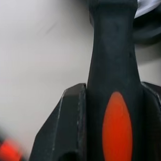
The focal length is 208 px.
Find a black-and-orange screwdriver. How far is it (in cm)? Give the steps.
Position in the image: (115, 107)
Edge pixels: (86, 94), (143, 94)
Size in the image = 143 - 86 = 57 px
Actual size ~ 2.1 cm
Depth = focal length * actual size / size in the image = 208 * 2.1 / 57 = 7.7 cm
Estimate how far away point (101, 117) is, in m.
0.075
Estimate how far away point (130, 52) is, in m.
0.083
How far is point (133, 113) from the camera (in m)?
0.074
